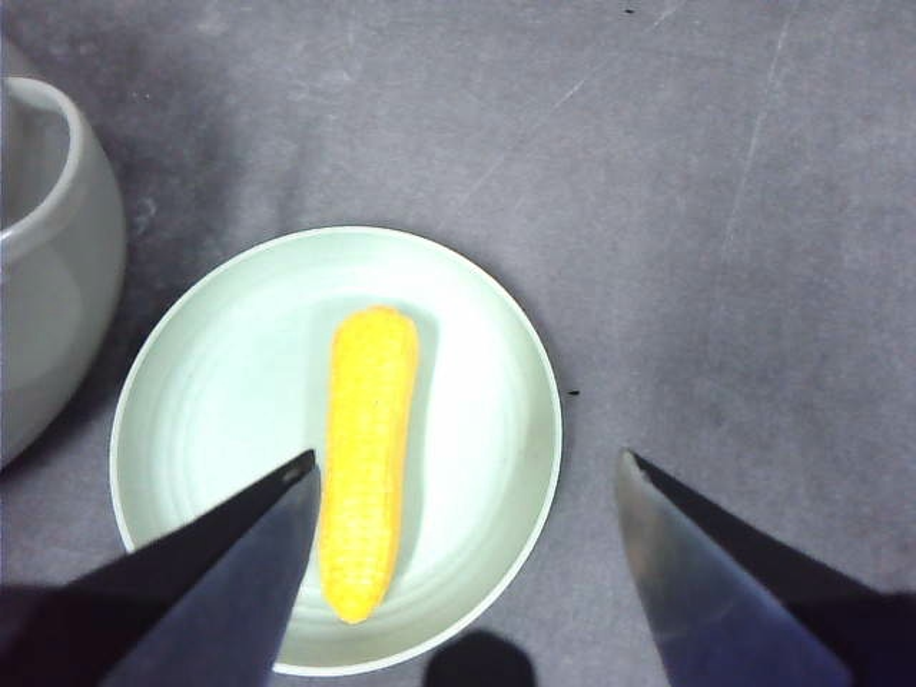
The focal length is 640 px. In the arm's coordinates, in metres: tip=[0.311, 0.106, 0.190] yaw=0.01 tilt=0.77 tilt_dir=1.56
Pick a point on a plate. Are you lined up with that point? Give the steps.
Plate: at (216, 402)
Where the gripper would land, going straight down: (456, 547)
Gap right in the image ~ -0.117 m
Gap up in the image ~ 0.065 m
Image right, in the arm's axes = (cos(yaw), sin(yaw)) = (cos(0.01), sin(0.01)) = (1.000, 0.010)
Image up, in the arm's axes = (-sin(yaw), cos(yaw)) = (-0.010, 1.000)
Move = gap right * image right + gap up * image up = -0.117 * (1.000, 0.010) + 0.065 * (-0.010, 1.000) = (-0.118, 0.064) m
Goal = tip + move = (0.311, 0.106) + (-0.118, 0.064) = (0.193, 0.170) m
Distance to move = sqrt((-0.118)**2 + 0.064**2) = 0.134 m
Lined up (within 0.02 m)? 0.134 >= 0.02, so no
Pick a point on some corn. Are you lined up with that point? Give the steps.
Corn: at (369, 458)
Where the gripper would land, going straight down: (456, 547)
Gap right in the image ~ -0.038 m
Gap up in the image ~ 0.032 m
Image right, in the arm's axes = (cos(yaw), sin(yaw)) = (cos(0.01), sin(0.01)) = (1.000, 0.010)
Image up, in the arm's axes = (-sin(yaw), cos(yaw)) = (-0.010, 1.000)
Move = gap right * image right + gap up * image up = -0.038 * (1.000, 0.010) + 0.032 * (-0.010, 1.000) = (-0.038, 0.032) m
Goal = tip + move = (0.311, 0.106) + (-0.038, 0.032) = (0.273, 0.138) m
Distance to move = sqrt((-0.038)**2 + 0.032**2) = 0.050 m
Lined up (within 0.02 m)? 0.050 >= 0.02, so no
